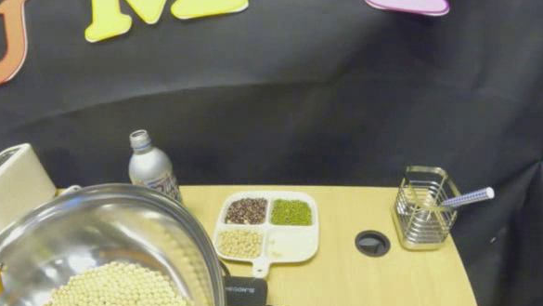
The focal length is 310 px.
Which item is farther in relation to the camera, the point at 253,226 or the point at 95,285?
the point at 253,226

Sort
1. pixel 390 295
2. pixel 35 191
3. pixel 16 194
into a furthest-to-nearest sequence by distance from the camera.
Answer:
1. pixel 35 191
2. pixel 16 194
3. pixel 390 295

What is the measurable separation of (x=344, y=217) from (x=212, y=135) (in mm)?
357

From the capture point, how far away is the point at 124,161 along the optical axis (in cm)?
70.7

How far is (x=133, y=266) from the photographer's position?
8.53 inches

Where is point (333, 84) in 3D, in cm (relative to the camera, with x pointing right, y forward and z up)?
(12.4, 58.2, 16.1)

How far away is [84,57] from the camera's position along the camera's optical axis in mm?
565

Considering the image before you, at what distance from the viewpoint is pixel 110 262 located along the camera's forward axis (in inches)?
8.69

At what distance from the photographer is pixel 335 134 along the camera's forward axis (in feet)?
2.09

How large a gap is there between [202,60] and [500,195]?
817mm

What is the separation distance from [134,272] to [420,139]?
619mm

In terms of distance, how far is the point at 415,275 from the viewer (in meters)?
0.35

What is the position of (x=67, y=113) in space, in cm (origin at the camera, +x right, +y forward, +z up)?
(-50.9, 63.3, 14.8)

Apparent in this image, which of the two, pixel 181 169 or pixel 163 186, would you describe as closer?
pixel 163 186

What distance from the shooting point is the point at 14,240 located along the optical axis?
0.632 feet

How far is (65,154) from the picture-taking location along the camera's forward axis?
695 millimetres

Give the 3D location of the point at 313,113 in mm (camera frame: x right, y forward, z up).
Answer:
(87, 620, 95)

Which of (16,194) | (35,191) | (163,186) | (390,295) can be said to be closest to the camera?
(390,295)

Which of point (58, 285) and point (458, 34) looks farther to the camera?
point (458, 34)

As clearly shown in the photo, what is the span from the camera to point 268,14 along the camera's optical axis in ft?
1.73

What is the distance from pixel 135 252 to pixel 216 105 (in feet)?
1.51

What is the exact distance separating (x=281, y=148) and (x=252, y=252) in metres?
0.32

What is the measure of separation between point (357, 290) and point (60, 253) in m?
0.35
